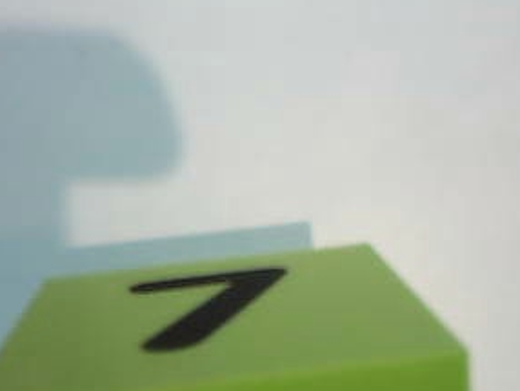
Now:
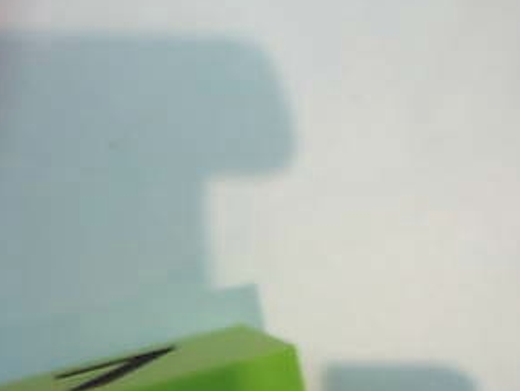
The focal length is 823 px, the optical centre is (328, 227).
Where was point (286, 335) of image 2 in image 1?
hidden
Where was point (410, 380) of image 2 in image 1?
hidden
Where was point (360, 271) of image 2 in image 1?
[327, 229]
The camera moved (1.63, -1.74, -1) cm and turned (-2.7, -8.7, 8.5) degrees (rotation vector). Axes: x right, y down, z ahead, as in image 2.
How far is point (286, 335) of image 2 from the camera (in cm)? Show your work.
Same point in image 1: hidden, so can't triangulate
Depth by eye ≈ 16.5 cm
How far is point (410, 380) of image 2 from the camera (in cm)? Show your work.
Same point in image 1: hidden, so can't triangulate
Depth by eye ≈ 16.5 cm
